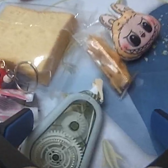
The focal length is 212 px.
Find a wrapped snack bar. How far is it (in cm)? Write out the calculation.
Pixel: (109, 64)
Opposite edges: (89, 35), (128, 88)
Size in the image = sqrt((128 - 89)**2 + (88 - 35)**2) = 66 px
Actual size ~ 6.0 cm
Distance from the camera = focal length * actual size / size in the image = 212 * 6.0 / 66 = 19.3 cm
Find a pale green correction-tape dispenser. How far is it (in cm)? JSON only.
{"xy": [66, 135], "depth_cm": 15.4}
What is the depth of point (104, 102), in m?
0.187
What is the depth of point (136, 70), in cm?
20.0
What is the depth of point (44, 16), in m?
0.228
